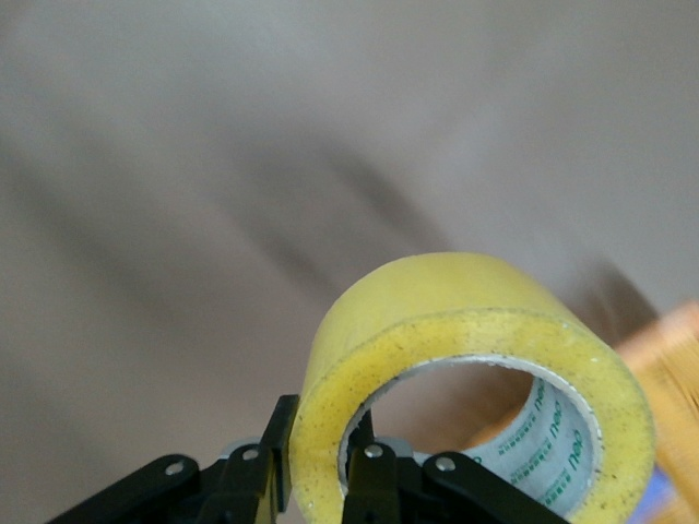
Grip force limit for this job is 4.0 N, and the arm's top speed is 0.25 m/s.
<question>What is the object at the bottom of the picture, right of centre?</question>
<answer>It is a roll of yellow tape with a printed cardboard core.</answer>
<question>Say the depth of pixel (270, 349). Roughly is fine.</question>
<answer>Roughly 39 cm.</answer>
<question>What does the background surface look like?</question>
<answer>A plain, blurry greyish surface with shadows</answer>
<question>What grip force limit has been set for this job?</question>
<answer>The grip force limit is 4.0 N.</answer>
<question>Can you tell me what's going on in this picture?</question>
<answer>A black gripper is holding a yellow roll of tape by its rim, in front of a blurry pale background with something orange-brown at the right edge.</answer>
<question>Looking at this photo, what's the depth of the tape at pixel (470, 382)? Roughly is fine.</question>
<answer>Maybe 36 cm.</answer>
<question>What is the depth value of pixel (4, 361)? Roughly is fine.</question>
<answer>Depth: 44 cm.</answer>
